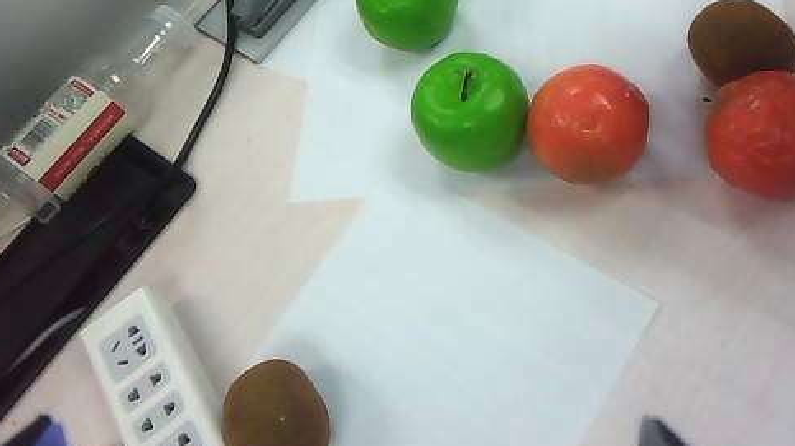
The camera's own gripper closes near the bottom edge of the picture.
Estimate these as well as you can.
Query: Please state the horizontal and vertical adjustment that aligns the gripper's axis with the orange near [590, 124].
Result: Move the gripper 109 mm right and 136 mm down.
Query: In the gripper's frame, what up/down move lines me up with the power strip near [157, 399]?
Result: You'd move 300 mm down.
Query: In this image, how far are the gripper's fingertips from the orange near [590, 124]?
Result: Around 376 mm to the orange near [590, 124].
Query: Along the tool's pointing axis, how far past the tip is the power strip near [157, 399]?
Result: 268 mm in the pointing direction.
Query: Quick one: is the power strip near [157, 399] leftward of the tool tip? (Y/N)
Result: Y
